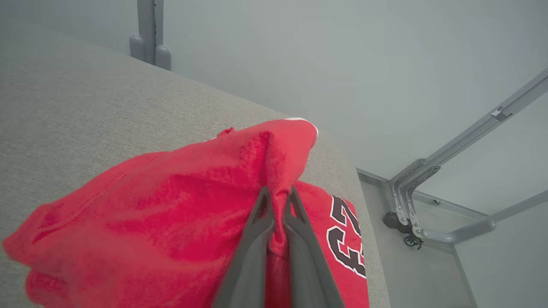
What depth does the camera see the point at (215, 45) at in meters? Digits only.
0.579
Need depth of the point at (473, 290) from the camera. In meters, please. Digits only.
0.750
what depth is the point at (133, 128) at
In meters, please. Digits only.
0.236
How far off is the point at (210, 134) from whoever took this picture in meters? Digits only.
0.277
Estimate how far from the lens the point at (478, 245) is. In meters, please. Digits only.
0.777
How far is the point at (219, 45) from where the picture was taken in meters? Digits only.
0.579
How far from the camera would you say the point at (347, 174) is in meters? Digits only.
0.358
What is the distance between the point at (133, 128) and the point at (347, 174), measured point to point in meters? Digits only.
0.314
